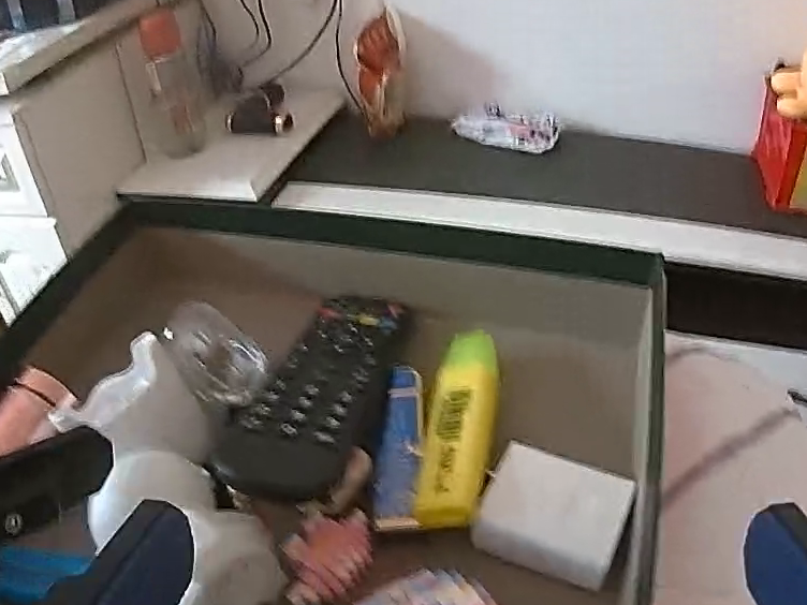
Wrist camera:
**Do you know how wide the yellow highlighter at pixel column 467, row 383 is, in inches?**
about 1.0 inches

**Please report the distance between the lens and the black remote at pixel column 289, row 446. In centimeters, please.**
about 21.3 centimeters

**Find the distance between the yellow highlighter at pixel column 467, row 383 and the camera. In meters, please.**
about 0.265 meters

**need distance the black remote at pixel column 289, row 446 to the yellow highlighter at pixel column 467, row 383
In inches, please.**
about 3.2 inches

